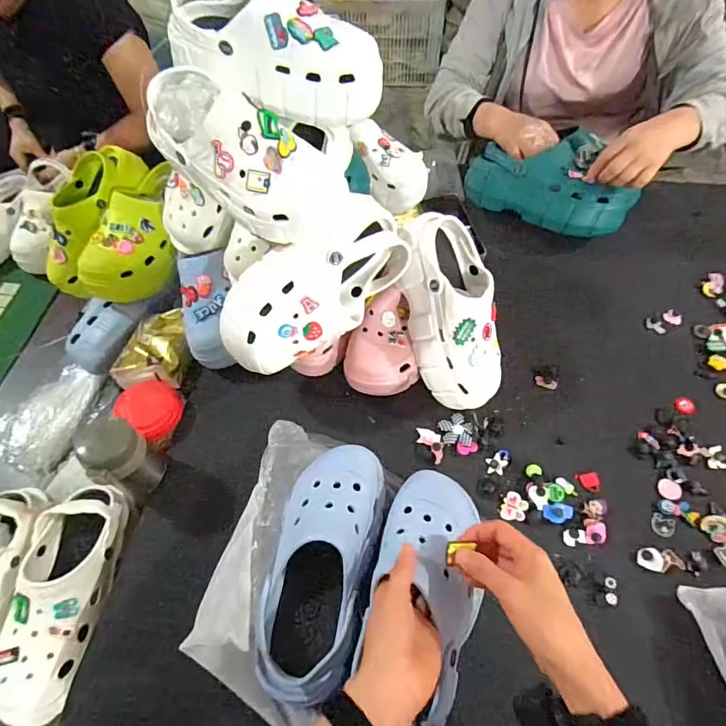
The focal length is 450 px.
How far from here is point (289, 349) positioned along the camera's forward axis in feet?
1.850

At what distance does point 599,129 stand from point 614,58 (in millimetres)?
146

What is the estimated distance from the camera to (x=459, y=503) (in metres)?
0.504

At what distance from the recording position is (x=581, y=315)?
0.724m

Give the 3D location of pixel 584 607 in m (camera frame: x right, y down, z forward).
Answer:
(0.250, 0.276, 0.508)

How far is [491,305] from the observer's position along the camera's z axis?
1.907 ft

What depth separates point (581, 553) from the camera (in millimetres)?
533

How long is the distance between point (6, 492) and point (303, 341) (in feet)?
1.556

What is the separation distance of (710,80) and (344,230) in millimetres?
699

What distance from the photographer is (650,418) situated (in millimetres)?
620

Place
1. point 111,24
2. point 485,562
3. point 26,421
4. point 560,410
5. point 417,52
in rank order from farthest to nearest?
1. point 417,52
2. point 111,24
3. point 26,421
4. point 560,410
5. point 485,562

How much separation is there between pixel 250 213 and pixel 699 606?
0.640 metres

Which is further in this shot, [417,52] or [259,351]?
[417,52]

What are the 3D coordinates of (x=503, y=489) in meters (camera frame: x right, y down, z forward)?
(0.179, 0.161, 0.572)

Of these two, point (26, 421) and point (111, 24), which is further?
point (111, 24)

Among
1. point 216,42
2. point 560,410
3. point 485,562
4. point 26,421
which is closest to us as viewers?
point 485,562

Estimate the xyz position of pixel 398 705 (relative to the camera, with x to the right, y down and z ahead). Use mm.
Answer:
(26, 253, 332)

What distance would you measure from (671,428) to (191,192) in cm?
72.7

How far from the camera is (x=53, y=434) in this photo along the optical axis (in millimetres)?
727

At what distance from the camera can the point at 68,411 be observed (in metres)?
0.750

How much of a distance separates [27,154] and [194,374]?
2.852 feet

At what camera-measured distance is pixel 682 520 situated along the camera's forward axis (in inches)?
21.58
